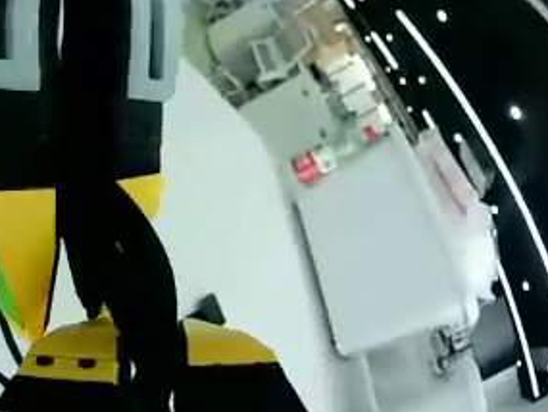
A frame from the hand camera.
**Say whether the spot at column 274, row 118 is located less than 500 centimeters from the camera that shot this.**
yep

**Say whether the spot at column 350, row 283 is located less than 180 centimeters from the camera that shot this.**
yep

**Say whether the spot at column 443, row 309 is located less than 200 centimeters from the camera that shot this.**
yep

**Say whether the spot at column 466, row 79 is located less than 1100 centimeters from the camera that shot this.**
yep

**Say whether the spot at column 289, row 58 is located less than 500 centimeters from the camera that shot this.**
yep

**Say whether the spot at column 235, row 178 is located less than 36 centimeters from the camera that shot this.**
nope

